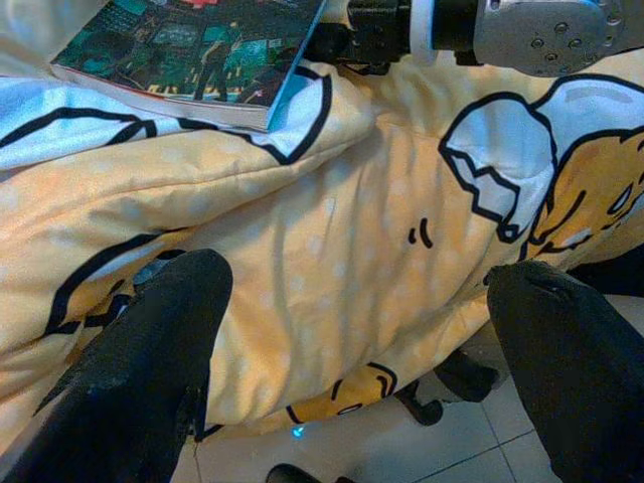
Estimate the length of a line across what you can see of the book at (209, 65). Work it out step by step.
Actual size ≈ 14.4 cm
Endpoints: (52, 65), (296, 65)
Size in pixels = 296 - 52 = 244 px
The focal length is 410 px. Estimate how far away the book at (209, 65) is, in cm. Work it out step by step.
Distance from the camera = focal length × actual size / size in pixels = 410 × 14.4 / 244 = 24.2 cm
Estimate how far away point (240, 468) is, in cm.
72.8
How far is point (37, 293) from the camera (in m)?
0.171
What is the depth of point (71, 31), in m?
0.253
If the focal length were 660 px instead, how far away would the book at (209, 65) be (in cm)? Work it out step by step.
Distance from the camera = focal length × actual size / size in pixels = 660 × 14.4 / 244 = 39.0 cm
